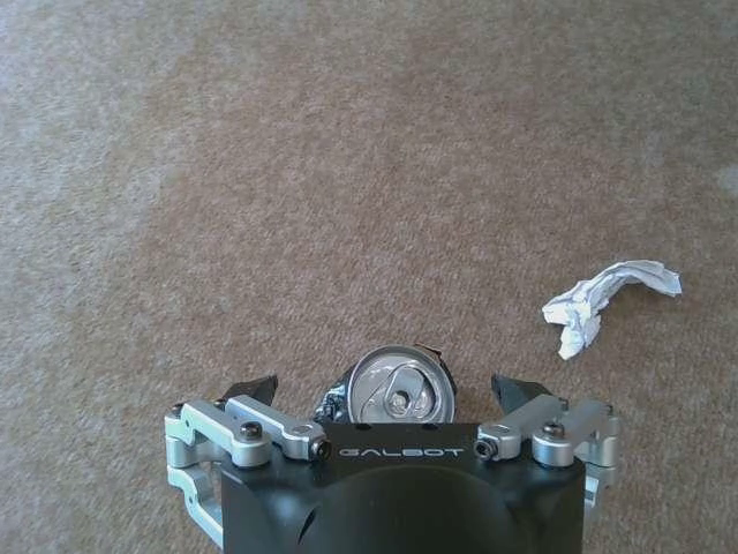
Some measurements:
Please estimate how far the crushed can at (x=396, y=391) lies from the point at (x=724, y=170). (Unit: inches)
Approx. 10.4 in.
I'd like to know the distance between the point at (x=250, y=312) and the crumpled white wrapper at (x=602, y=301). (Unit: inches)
Approx. 8.3 in.
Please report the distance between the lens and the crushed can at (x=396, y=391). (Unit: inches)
Approx. 8.7 in.
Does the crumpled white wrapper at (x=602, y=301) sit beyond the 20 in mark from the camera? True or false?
False.
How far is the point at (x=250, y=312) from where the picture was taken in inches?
Approx. 11.3 in.
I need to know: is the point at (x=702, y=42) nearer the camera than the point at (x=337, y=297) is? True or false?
False.
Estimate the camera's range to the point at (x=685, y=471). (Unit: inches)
Approx. 8.9 in.
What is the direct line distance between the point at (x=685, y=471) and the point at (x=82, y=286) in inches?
Approx. 14.8 in.
